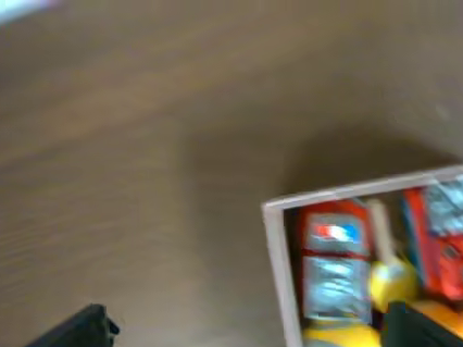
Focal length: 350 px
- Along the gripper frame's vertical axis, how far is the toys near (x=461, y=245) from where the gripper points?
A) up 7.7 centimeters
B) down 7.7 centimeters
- B) down 7.7 centimeters
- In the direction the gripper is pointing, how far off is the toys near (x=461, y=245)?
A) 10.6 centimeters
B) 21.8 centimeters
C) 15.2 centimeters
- C) 15.2 centimeters
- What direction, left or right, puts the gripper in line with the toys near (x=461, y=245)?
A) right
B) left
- A) right
